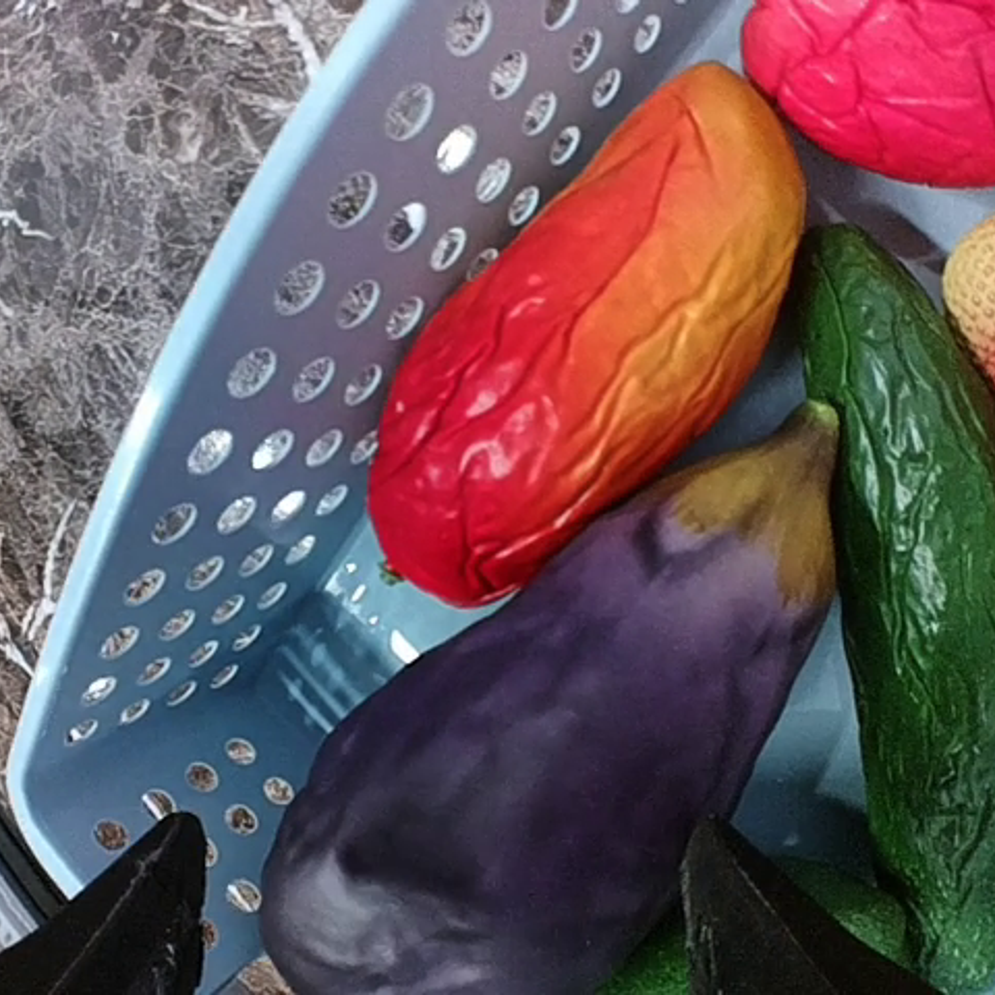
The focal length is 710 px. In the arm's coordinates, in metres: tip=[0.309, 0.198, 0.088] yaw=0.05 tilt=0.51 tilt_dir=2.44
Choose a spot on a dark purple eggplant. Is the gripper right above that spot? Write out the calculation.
Dark purple eggplant: at (484, 838)
Going straight down, the gripper lands at: (457, 844)
Offset right in the picture ≈ 0.004 m
Offset up in the picture ≈ 0.001 m
Picture right, in the arm's axes = (cos(yaw), sin(yaw)) = (cos(0.05), sin(0.05)) = (0.999, 0.050)
Picture up, in the arm's axes = (-sin(yaw), cos(yaw)) = (-0.050, 0.999)
Move = offset right × picture right + offset up × picture up = 0.004 × (0.999, 0.050) + 0.001 × (-0.050, 0.999) = (0.004, 0.001) m
Target = tip + move = (0.309, 0.198) + (0.004, 0.001) = (0.313, 0.199) m
Length of the move = √(0.004² + 0.001²) = 0.004 m
Lined up (within 0.02 m)? 0.004 < 0.02, so yes
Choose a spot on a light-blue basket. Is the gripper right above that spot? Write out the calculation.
Light-blue basket: at (229, 620)
Going straight down, the gripper lands at: (457, 844)
Offset right in the picture ≈ -0.069 m
Offset up in the picture ≈ 0.018 m
Picture right, in the arm's axes = (cos(yaw), sin(yaw)) = (cos(0.05), sin(0.05)) = (0.999, 0.050)
Picture up, in the arm's axes = (-sin(yaw), cos(yaw)) = (-0.050, 0.999)
Move = offset right × picture right + offset up × picture up = -0.069 × (0.999, 0.050) + 0.018 × (-0.050, 0.999) = (-0.070, 0.015) m
Target = tip + move = (0.309, 0.198) + (-0.070, 0.015) = (0.239, 0.213) m
Length of the move = √((-0.070)² + 0.015²) = 0.072 m
Lined up (within 0.02 m)? 0.072 ≥ 0.02, so no
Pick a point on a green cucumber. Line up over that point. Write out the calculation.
Green cucumber: at (948, 589)
Going straight down, the gripper lands at: (457, 844)
Offset right in the picture ≈ 0.073 m
Offset up in the picture ≈ 0.036 m
Picture right, in the arm's axes = (cos(yaw), sin(yaw)) = (cos(0.05), sin(0.05)) = (0.999, 0.050)
Picture up, in the arm's axes = (-sin(yaw), cos(yaw)) = (-0.050, 0.999)
Move = offset right × picture right + offset up × picture up = 0.073 × (0.999, 0.050) + 0.036 × (-0.050, 0.999) = (0.071, 0.040) m
Target = tip + move = (0.309, 0.198) + (0.071, 0.040) = (0.380, 0.238) m
Length of the move = √(0.071² + 0.040²) = 0.081 m
Already lined up (within 0.02 m)? 0.081 ≥ 0.02, so no
